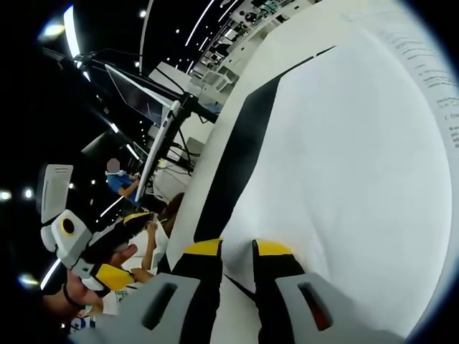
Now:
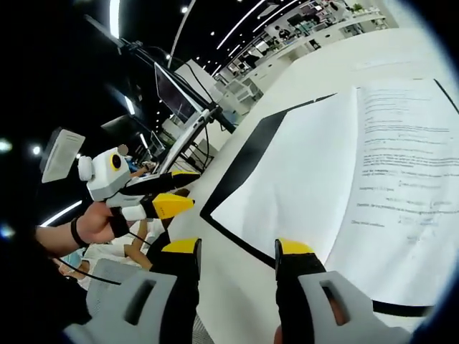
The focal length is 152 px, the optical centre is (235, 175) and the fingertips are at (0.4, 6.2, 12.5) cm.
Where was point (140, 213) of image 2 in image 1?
[95, 286]
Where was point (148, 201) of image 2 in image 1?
[94, 274]
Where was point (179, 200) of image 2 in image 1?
[120, 274]
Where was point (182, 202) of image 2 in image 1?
[123, 276]
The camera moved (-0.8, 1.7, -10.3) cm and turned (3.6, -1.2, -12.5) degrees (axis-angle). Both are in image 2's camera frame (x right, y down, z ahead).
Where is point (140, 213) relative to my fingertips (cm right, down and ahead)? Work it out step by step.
Same point in image 1: (95, 286)
Lens distortion: too large to triangulate
Depth by eye ~ 14.8 cm
Right of the camera ~ -11.0 cm
Down from the camera ~ 4.5 cm
From the fingertips = (right, down, depth) - fingertips = (-11.0, 4.5, 14.8) - (0.4, 6.2, 12.5) = (-11.4, -1.7, 2.3) cm
Between the fingers? no
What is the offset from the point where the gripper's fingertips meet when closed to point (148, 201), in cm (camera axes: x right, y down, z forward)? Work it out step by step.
Same point in image 1: (94, 274)
Lens distortion: too large to triangulate
Depth by eye ~ 15.0 cm
Right of the camera ~ -9.8 cm
Down from the camera ~ 2.9 cm
From the fingertips = (right, down, depth) - fingertips = (-9.8, 2.9, 15.0) - (0.4, 6.2, 12.5) = (-10.2, -3.3, 2.5) cm
Between the fingers? no
